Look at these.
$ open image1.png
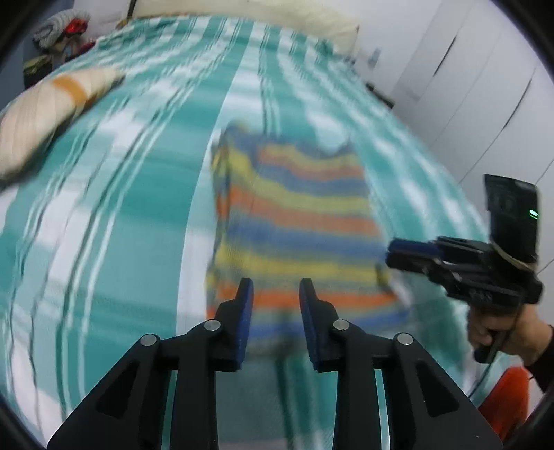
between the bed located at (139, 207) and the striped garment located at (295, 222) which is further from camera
the striped garment

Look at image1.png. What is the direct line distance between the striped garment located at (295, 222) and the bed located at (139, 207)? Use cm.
15.9 centimeters

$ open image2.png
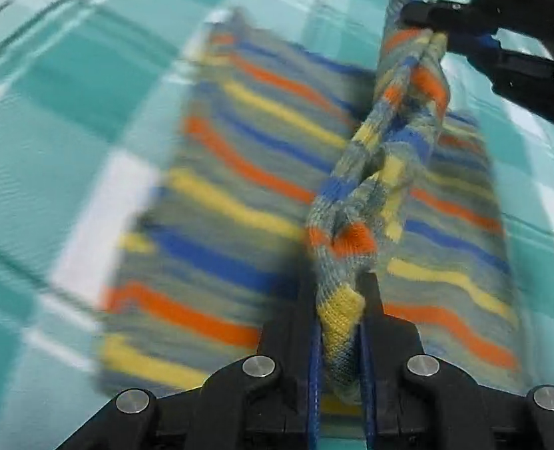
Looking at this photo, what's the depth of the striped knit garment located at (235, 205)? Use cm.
20.1 centimeters

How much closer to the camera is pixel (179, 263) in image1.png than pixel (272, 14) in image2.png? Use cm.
16.5 centimeters

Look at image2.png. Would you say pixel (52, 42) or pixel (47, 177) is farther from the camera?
pixel (52, 42)

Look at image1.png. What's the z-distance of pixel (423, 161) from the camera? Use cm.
52.2 centimeters

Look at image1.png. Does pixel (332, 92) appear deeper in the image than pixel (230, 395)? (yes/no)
yes

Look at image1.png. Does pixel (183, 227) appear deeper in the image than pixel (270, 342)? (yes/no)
yes

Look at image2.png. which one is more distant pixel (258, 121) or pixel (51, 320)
pixel (258, 121)

